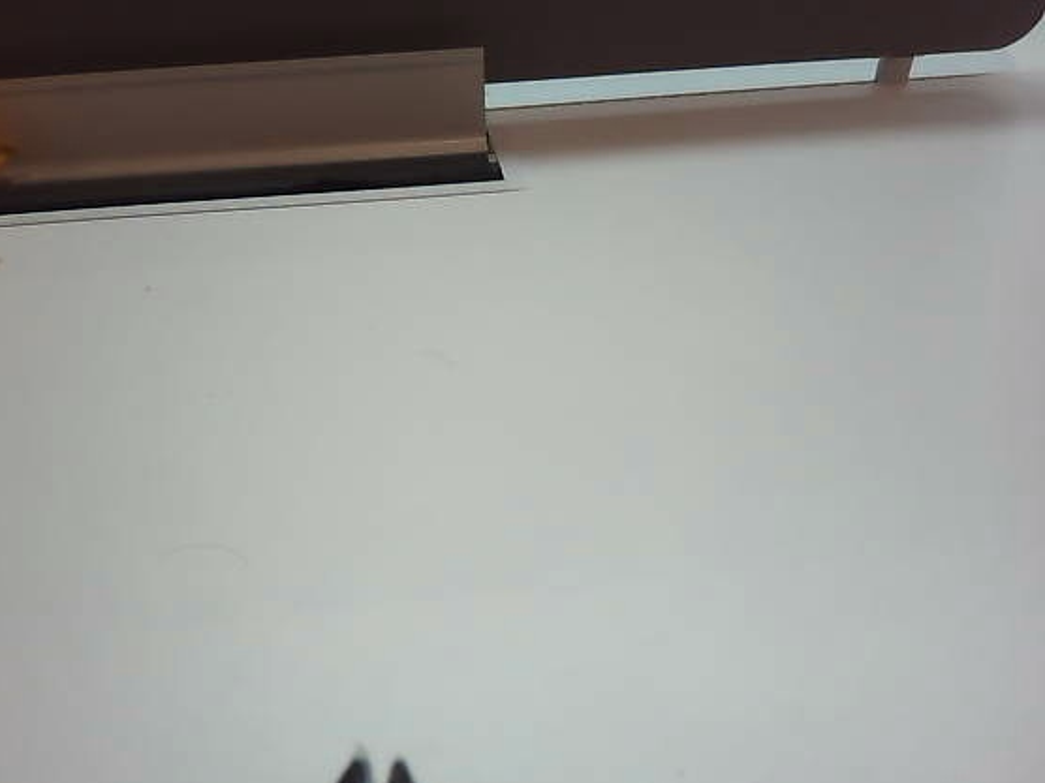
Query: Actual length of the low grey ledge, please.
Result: ~320 millimetres
